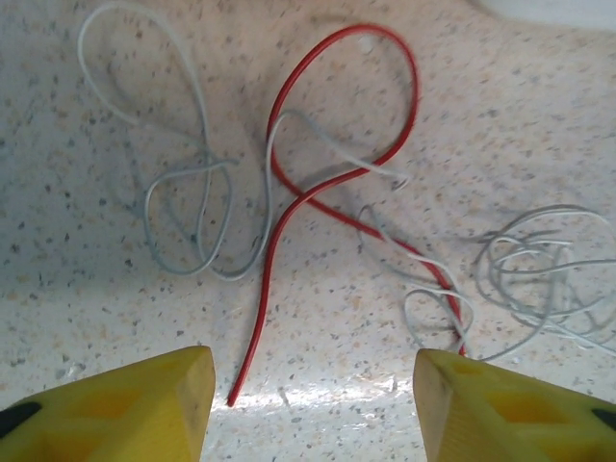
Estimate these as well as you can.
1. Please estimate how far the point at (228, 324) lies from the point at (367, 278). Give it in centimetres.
Somewhere around 6.5 centimeters.
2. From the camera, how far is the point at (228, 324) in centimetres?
About 16.0 centimeters.
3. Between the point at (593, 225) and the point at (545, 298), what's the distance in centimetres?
roughly 4.9 centimeters
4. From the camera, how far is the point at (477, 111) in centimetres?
18.4 centimeters from the camera.
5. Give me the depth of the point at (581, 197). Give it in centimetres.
Depth: 19.9 centimeters.
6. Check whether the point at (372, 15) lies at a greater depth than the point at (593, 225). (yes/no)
No
